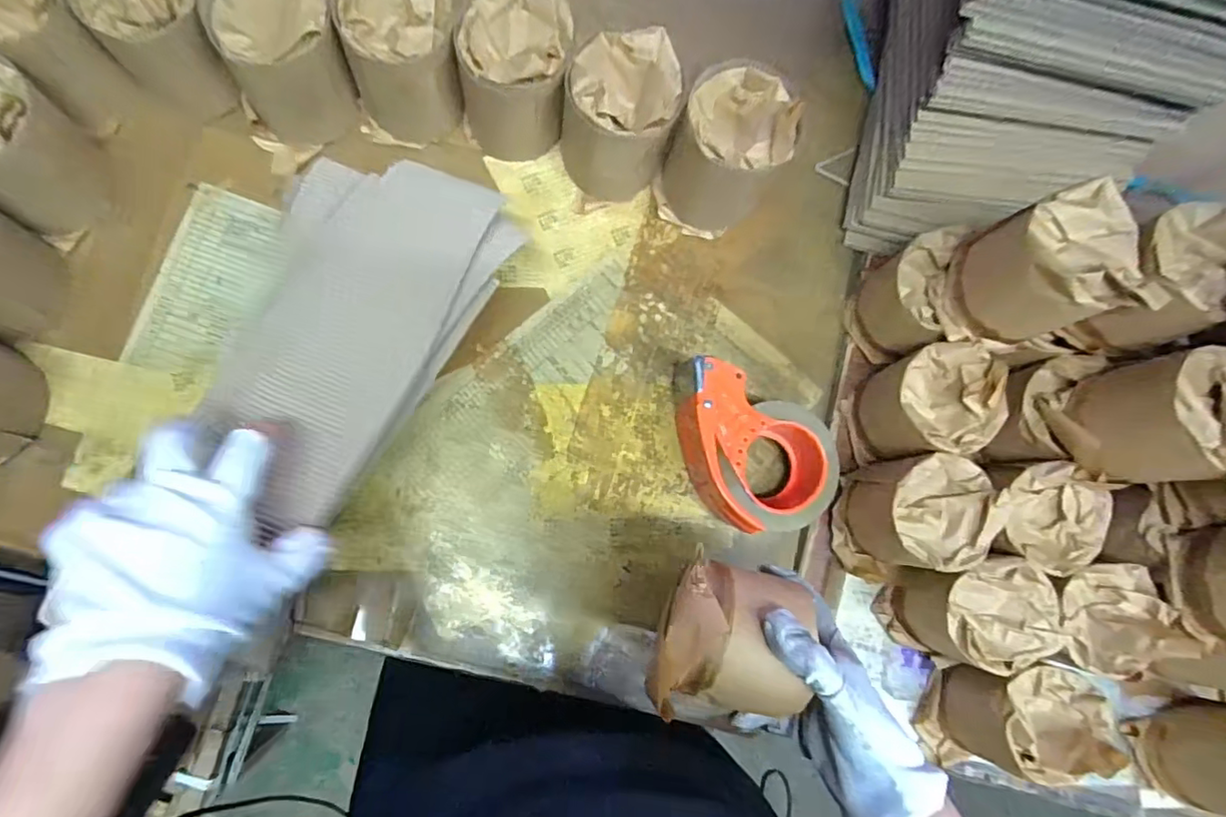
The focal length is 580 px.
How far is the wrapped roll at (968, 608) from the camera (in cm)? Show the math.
Endpoints: (883, 625), (1060, 598)
Real size ≈ 15.8 cm
Size in pixels = √((1060 - 883)² + (625 - 598)²) = 179 px
Depth = focal length · real size / size in pixels = 580 · 15.8 / 179 = 51.2 cm
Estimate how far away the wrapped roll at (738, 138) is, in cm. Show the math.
Endpoints: (762, 65), (701, 235)
Real size ≈ 16.2 cm
Size in pixels = √((762 - 701)² + (235 - 65)²) = 181 px
Depth = focal length · real size / size in pixels = 580 · 16.2 / 181 = 51.9 cm
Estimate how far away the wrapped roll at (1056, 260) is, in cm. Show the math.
Endpoints: (949, 299), (1138, 225)
Real size ≈ 16.0 cm
Size in pixels = √((1138 - 949)² + (299 - 225)²) = 203 px
Depth = focal length · real size / size in pixels = 580 · 16.0 / 203 = 45.7 cm
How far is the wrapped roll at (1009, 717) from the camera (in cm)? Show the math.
Endpoints: (916, 727), (1119, 724)
Real size ≈ 17.5 cm
Size in pixels = √((1119 - 916)² + (727 - 724)²) = 203 px
Depth = focal length · real size / size in pixels = 580 · 17.5 / 203 = 50.0 cm
